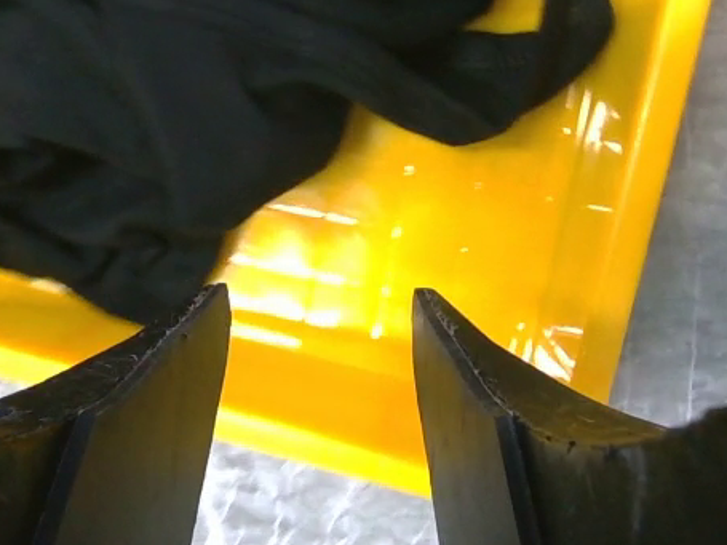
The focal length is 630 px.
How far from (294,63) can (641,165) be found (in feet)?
0.345

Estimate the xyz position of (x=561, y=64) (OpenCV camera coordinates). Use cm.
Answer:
(6.7, -7.1, 21.1)

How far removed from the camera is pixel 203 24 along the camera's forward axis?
180 mm

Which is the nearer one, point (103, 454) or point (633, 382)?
point (103, 454)

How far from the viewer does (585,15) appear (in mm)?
201

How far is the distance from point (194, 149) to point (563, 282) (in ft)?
0.436

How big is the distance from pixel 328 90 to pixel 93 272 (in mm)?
133

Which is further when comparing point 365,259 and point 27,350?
point 365,259

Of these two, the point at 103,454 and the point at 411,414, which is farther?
the point at 411,414

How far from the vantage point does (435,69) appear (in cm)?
21.4

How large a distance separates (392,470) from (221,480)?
4.49 inches

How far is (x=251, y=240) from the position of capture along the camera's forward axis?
261 mm

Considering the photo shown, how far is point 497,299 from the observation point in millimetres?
249

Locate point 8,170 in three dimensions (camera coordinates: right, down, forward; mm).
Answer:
(-136, -39, 233)

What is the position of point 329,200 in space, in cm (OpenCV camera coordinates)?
(-1.4, -2.9, 25.3)

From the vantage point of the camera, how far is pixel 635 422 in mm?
76

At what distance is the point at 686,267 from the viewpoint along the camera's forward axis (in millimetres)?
238

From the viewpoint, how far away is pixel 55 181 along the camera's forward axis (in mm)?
246

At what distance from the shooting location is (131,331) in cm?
25.6

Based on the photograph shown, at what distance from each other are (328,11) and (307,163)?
49 mm

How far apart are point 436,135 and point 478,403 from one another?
5.81 inches

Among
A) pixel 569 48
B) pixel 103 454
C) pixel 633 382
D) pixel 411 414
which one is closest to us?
pixel 103 454

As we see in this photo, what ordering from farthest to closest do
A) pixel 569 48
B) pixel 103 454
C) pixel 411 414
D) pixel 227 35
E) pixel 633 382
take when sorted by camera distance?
1. pixel 633 382
2. pixel 411 414
3. pixel 569 48
4. pixel 227 35
5. pixel 103 454
